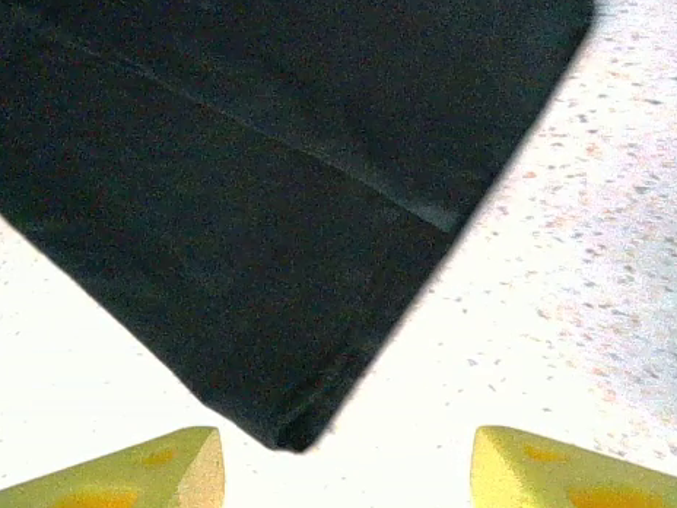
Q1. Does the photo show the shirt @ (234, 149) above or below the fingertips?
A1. above

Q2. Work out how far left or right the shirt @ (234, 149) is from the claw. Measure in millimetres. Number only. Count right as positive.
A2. -58

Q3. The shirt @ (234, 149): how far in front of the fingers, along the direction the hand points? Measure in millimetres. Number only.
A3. 228

